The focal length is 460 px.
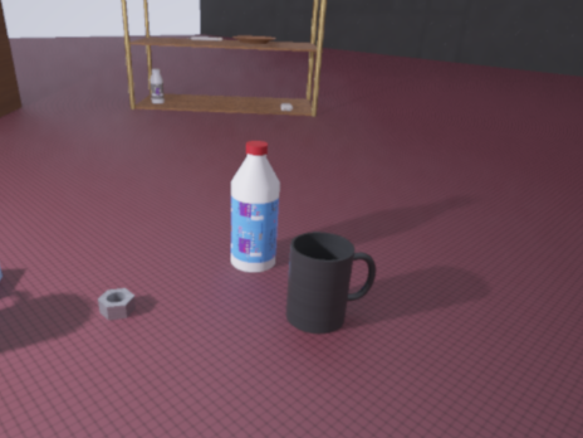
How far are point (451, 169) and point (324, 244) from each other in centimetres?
73.4

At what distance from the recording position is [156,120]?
5.051 ft

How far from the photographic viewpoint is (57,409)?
1.404ft

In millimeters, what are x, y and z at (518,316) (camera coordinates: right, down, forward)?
(299, 130, 634)

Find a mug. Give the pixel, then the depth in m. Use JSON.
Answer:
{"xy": [322, 281], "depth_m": 0.535}

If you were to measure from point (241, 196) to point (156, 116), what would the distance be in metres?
1.074

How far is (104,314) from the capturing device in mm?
561

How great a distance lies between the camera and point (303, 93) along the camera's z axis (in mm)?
2147

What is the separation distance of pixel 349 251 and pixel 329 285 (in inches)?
2.20

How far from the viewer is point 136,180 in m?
1.011

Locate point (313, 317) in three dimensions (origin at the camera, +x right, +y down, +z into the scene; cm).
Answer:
(2.6, 11.9, 55.7)

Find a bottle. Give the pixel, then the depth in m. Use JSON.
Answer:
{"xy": [254, 212], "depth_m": 0.650}

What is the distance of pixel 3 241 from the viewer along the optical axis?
0.723 m

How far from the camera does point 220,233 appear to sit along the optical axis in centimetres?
80.0

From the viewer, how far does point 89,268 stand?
666 millimetres
